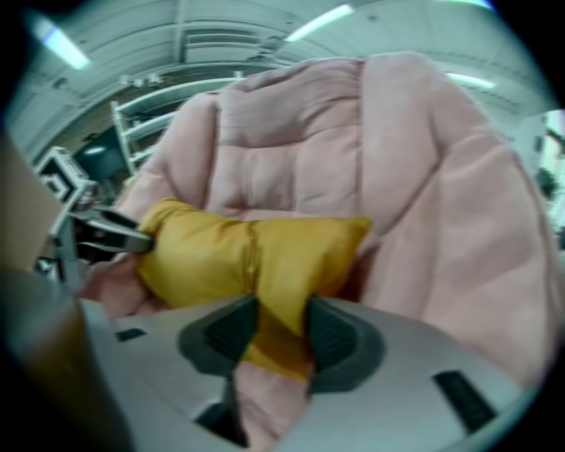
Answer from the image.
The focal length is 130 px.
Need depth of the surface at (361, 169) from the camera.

About 0.177 m

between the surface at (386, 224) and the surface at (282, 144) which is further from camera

The surface at (282, 144)

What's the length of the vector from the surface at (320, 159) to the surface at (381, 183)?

About 0.109 m

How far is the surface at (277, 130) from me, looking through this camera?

About 0.234 m

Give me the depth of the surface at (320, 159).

About 0.209 m

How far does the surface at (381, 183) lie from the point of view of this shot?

About 0.141 m

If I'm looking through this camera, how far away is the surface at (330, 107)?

About 0.184 m

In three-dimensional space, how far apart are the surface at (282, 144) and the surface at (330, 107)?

About 0.114 m

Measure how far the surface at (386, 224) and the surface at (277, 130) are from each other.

About 0.255 m

